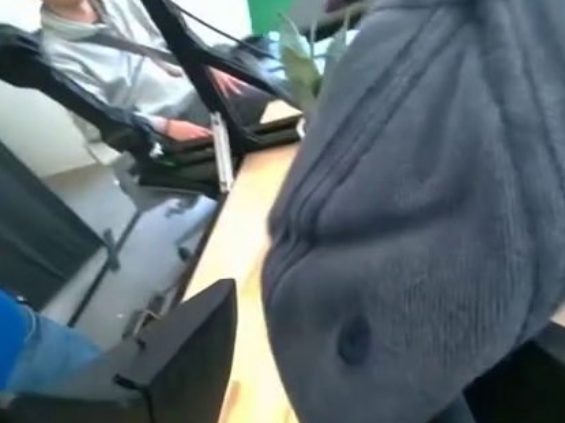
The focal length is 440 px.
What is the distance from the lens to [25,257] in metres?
2.390

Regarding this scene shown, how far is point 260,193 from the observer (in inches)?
32.19

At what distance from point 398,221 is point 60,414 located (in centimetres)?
5.6

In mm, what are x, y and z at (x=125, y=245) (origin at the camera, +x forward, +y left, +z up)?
(2734, 949, -209)

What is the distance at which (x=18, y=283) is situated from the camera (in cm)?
232.7

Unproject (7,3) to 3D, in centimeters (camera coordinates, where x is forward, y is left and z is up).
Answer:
(242.1, 146.1, 110.8)

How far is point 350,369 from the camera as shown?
7.9 cm

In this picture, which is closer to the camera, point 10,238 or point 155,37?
point 155,37

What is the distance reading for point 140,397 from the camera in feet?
0.182

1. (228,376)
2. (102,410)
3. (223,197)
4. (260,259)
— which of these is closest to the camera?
(102,410)

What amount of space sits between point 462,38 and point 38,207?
2789 millimetres

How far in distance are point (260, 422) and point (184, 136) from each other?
28.96 inches

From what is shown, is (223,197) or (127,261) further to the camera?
(127,261)

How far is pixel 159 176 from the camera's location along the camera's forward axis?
1.061 m

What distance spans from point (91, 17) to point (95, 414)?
178.6 centimetres

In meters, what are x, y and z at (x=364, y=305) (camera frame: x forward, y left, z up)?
(0.076, -0.014, -0.016)

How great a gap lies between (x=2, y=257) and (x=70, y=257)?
1.372ft

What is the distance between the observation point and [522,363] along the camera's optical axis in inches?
2.82

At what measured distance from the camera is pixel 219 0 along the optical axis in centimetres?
326.1

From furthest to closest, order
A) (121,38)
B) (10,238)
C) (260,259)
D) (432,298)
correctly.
(10,238), (121,38), (260,259), (432,298)

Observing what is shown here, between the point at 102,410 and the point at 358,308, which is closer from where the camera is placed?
the point at 102,410

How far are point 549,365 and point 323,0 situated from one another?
1271 millimetres

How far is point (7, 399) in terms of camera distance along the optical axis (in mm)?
35
